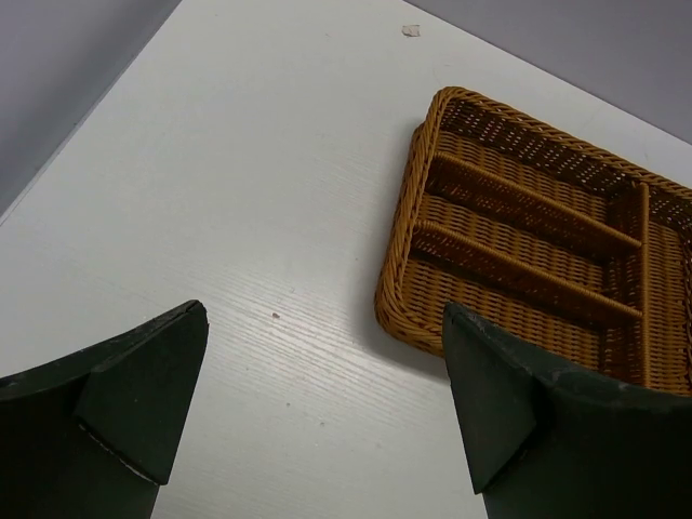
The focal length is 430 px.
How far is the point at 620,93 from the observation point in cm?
61.1

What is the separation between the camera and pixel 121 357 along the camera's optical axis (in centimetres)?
9.3

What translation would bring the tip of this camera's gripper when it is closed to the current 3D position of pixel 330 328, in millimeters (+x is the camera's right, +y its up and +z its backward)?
(-2, -44, -253)

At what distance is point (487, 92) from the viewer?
568 mm

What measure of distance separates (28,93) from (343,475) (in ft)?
1.478

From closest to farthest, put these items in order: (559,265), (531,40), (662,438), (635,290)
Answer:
(662,438) < (635,290) < (559,265) < (531,40)

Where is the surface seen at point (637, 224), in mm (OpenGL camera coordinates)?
(339, 44, -474)

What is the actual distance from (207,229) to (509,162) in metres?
0.369

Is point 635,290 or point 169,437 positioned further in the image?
point 635,290

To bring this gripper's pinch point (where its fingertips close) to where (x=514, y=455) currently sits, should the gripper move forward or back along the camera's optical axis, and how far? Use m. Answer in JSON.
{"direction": "back", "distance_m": 0.062}

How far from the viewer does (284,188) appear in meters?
0.443

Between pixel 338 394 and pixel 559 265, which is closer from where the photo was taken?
pixel 338 394

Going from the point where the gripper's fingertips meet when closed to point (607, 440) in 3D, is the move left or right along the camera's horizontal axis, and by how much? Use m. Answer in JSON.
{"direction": "right", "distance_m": 0.042}

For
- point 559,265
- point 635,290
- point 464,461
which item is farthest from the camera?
point 559,265

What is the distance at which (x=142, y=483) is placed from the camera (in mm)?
102

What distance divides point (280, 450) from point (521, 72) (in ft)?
1.918

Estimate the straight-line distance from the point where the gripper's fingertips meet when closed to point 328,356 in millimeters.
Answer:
253

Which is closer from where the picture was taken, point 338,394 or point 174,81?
point 338,394

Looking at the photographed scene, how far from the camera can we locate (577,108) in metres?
0.604

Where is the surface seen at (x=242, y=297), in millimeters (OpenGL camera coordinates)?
(-88, -32, -393)

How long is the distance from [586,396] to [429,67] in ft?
1.880

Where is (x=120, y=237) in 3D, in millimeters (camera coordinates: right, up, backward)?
(-199, 24, -386)

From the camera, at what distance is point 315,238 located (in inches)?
16.98

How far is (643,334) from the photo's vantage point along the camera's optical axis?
0.413m

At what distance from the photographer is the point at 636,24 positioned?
531mm

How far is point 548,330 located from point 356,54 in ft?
1.319

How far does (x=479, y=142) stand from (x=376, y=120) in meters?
0.130
